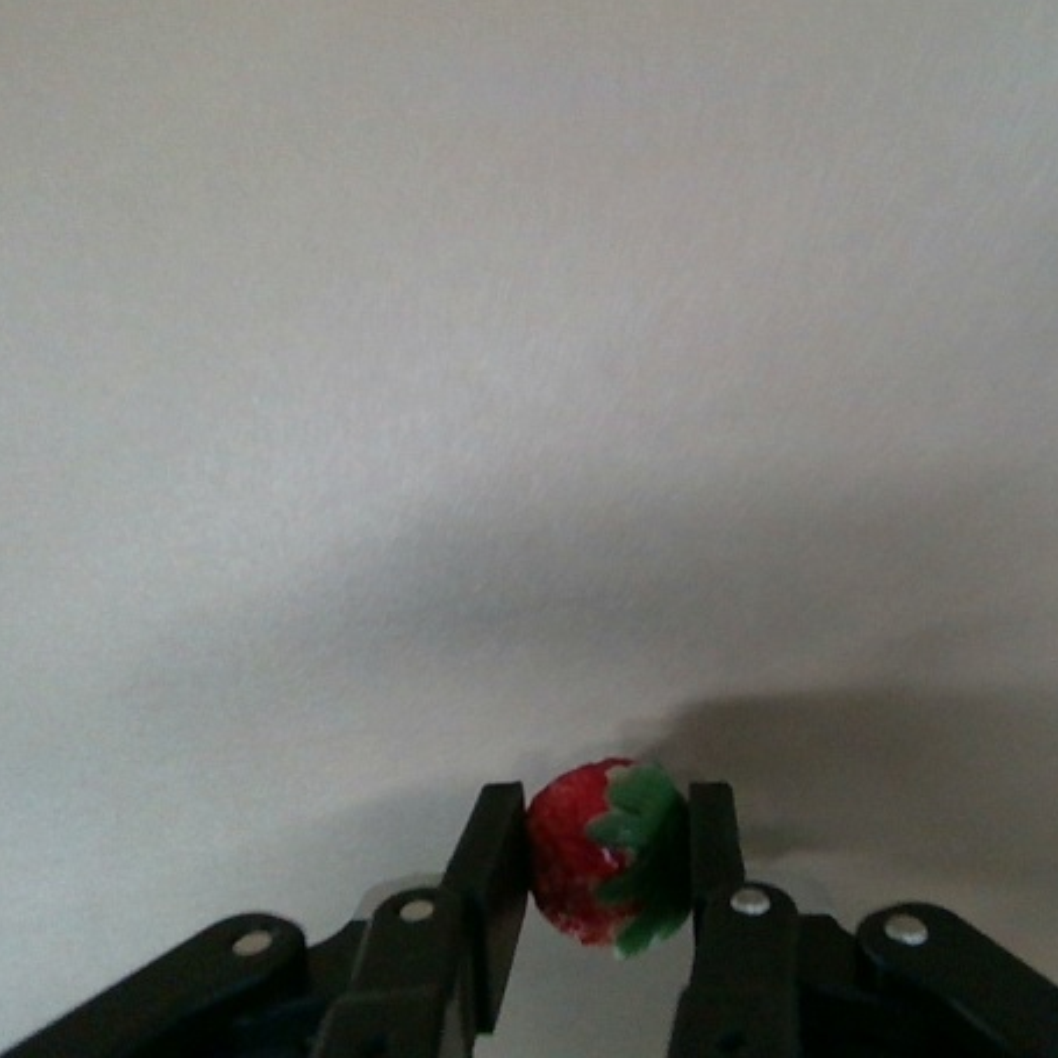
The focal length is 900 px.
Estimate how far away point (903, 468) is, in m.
0.15
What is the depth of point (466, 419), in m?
0.18
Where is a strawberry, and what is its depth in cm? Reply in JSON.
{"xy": [605, 826], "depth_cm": 14.6}
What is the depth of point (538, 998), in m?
0.19
